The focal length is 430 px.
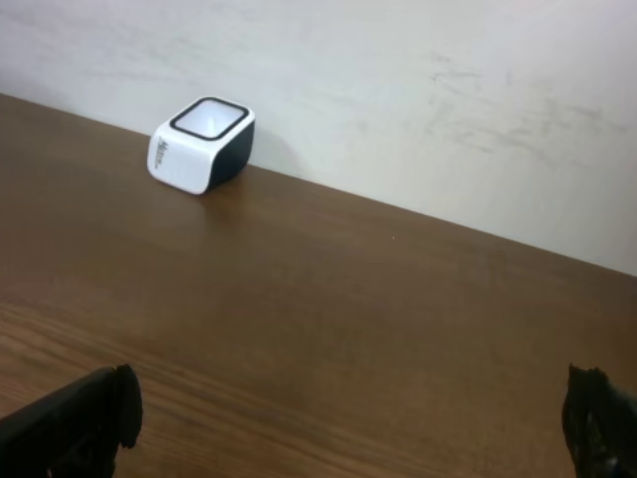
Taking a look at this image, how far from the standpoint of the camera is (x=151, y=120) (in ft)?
2.154

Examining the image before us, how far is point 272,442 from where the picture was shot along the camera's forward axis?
270 mm

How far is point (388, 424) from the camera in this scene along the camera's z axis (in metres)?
0.297

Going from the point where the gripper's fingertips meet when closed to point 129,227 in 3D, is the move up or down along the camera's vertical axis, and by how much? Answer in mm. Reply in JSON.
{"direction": "up", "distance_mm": 46}

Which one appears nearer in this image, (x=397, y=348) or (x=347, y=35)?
(x=397, y=348)

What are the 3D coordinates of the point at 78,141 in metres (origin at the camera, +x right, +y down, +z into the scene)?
(-0.324, -0.132, 0.597)

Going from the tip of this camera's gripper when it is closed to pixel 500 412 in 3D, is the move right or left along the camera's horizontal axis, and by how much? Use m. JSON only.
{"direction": "right", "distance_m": 0.137}

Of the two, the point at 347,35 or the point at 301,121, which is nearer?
the point at 347,35

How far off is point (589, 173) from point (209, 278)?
1.606 feet

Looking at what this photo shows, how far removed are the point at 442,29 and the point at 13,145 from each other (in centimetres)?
54.7

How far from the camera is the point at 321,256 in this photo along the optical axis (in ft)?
1.542

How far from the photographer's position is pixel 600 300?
0.509 metres

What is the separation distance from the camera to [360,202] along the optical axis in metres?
0.611

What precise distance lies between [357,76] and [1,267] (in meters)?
0.435

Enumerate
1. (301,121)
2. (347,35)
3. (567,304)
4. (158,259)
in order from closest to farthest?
(158,259) < (567,304) < (347,35) < (301,121)

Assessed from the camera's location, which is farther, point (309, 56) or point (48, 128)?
point (48, 128)

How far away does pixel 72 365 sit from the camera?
0.291 meters

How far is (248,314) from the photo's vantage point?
0.369 metres

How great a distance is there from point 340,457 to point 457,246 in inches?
14.06

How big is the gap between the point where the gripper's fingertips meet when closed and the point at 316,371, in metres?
0.242

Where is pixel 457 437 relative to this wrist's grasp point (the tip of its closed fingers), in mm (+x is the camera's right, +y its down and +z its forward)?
(93, 105, 203)

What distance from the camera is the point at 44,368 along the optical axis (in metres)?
0.286

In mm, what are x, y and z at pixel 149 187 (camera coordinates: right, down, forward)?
(-202, -61, 526)

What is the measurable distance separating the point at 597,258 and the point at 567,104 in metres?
0.227

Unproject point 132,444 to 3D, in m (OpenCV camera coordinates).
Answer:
(-0.041, 0.045, 0.097)

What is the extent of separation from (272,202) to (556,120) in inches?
14.66

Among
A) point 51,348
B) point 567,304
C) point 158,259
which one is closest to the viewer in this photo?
point 51,348
